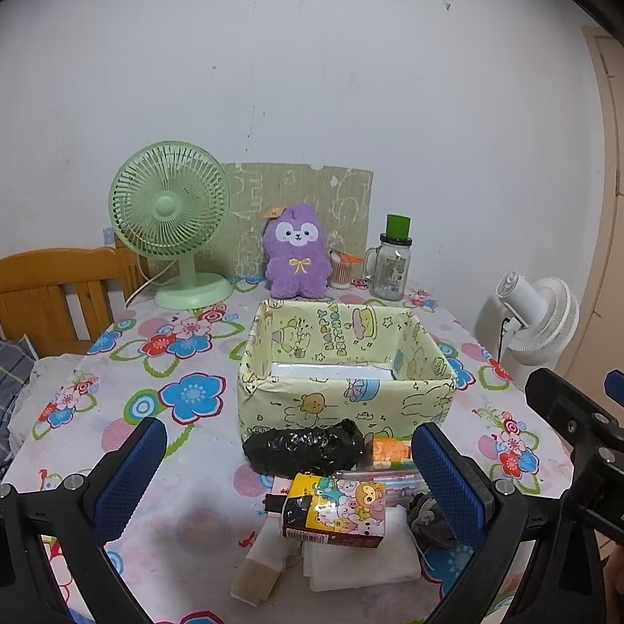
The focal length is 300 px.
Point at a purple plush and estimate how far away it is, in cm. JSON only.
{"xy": [297, 252], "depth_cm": 58.6}
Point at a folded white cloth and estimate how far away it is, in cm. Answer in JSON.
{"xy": [362, 559], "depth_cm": 16.6}
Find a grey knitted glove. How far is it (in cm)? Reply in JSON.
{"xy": [429, 521], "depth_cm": 17.3}
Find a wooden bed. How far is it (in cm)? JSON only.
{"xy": [40, 293], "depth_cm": 65.1}
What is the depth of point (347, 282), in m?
0.671
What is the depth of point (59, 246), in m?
0.619
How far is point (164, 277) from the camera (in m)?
0.704
